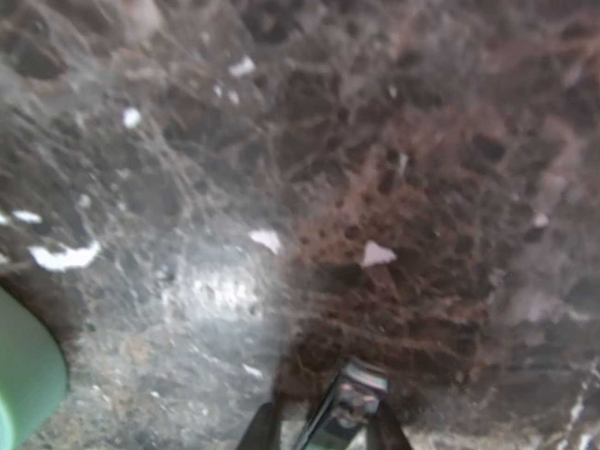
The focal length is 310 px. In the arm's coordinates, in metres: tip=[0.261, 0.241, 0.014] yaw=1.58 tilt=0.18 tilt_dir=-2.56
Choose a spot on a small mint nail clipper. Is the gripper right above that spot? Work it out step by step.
Small mint nail clipper: pixel (334, 430)
Where the gripper would land: (323, 416)
Error right in the picture ≈ 0.004 m
Error up in the picture ≈ 0.001 m
Picture right, in the arm's axes = (cos(yaw), sin(yaw)) = (cos(1.58), sin(1.58)) = (-0.009, 1.000)
Picture up, in the arm's axes = (-sin(yaw), cos(yaw)) = (-1.000, -0.009)
Move = error right * picture right + error up * picture up = 0.004 * (-0.009, 1.000) + 0.001 * (-1.000, -0.009) = (-0.001, 0.004) m
Goal = tip + move = (0.261, 0.241) + (-0.001, 0.004) = (0.260, 0.245) m
Length of the move = sqrt((-0.001)^2 + 0.004^2) = 0.004 m
Lined up (within 0.02 m)? 0.004 < 0.02, so yes
